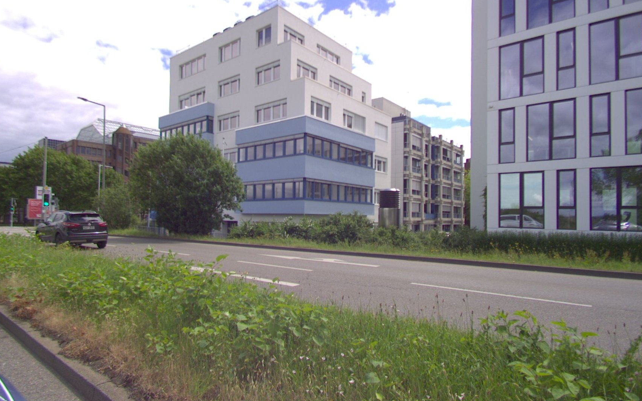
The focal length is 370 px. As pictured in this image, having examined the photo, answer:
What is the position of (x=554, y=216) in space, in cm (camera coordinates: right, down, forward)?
(1189, 79, 1974)

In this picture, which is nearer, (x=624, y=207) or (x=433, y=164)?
(x=624, y=207)

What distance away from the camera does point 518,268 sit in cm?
979

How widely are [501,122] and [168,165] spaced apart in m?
18.6

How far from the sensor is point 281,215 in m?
33.4

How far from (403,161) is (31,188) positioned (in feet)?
234

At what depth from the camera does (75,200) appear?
6190 cm

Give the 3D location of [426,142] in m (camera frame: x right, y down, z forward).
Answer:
(18.94, -10.30, 68.86)

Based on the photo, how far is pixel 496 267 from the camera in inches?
392

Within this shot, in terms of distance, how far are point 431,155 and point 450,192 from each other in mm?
9428

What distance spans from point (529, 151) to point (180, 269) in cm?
1923

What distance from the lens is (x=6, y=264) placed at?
6.77 metres

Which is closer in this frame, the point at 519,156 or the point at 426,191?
the point at 519,156

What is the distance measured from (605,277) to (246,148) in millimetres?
30851

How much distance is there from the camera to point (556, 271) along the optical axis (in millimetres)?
9296

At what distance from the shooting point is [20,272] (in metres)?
6.61

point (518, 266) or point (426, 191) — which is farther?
point (426, 191)

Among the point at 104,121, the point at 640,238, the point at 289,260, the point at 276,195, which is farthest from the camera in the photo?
the point at 276,195

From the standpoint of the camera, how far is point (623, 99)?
60.0 feet

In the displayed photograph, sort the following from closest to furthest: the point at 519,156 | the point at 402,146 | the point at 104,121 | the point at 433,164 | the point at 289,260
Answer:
the point at 289,260, the point at 519,156, the point at 104,121, the point at 402,146, the point at 433,164

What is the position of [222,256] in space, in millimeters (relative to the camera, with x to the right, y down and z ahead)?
(-3447, 1899, 12889)

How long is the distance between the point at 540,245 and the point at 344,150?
791 inches

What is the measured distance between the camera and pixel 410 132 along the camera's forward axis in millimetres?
59302
